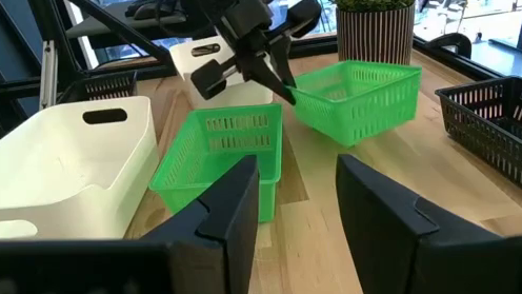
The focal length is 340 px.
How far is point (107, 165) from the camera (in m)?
0.426
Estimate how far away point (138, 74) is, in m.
0.709
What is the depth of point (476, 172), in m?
0.349
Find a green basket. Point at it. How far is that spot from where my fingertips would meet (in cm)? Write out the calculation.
Where the fingertips would meet: pixel (300, 169), depth ≈ 10.9 cm
Green basket: pixel (352, 105), depth ≈ 35.0 cm
Ahead = object depth − fingertip depth = 35.0 − 10.9 = 24.1 cm
Right of the fingertips ≈ 7.6 cm
Down from the fingertips ≈ -2.4 cm
Straight-line distance = √(ahead² + right² + down²) = √(24.1² + 7.6² + (-2.4)²) = 25.4 cm
